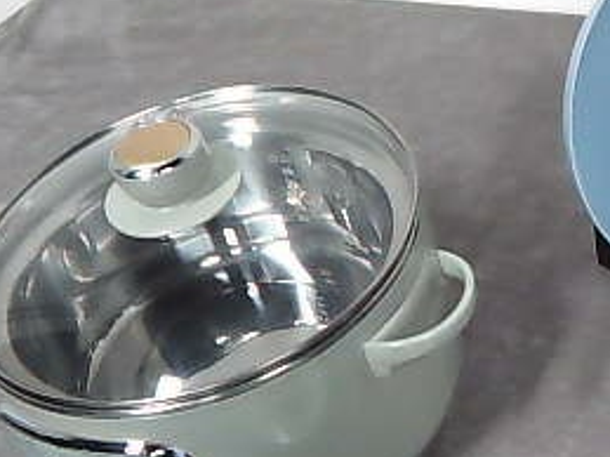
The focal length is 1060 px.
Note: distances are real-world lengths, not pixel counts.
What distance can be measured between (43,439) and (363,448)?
15.0cm

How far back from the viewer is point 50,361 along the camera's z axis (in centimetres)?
59.1

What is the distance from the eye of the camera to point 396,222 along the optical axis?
546mm

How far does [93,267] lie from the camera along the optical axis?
0.638 meters

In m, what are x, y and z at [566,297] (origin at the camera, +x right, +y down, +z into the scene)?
(0.164, 0.043, 0.658)

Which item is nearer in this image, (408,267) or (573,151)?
(408,267)

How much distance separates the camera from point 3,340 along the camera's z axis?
1.870 ft

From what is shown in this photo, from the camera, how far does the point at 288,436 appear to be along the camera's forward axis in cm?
49.4

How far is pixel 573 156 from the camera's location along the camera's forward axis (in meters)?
0.574

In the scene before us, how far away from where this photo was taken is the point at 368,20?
1001 mm

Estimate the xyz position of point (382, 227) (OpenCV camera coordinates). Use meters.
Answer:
(0.042, -0.001, 0.578)

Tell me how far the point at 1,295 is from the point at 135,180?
119mm

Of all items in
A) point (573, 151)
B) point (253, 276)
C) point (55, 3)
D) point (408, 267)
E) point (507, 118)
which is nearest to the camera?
point (408, 267)

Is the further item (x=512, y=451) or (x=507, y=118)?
(x=507, y=118)

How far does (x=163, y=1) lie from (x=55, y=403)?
696mm

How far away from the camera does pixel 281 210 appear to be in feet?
2.107

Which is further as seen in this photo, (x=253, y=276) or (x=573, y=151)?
(x=253, y=276)

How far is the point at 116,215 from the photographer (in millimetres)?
547

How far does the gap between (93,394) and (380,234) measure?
0.598 ft

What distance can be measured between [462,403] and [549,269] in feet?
0.406

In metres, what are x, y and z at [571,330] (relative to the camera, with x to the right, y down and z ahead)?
(0.162, 0.062, 0.635)

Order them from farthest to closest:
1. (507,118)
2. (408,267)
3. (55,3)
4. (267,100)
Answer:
(55,3) → (507,118) → (267,100) → (408,267)

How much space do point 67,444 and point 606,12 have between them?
1.150 ft
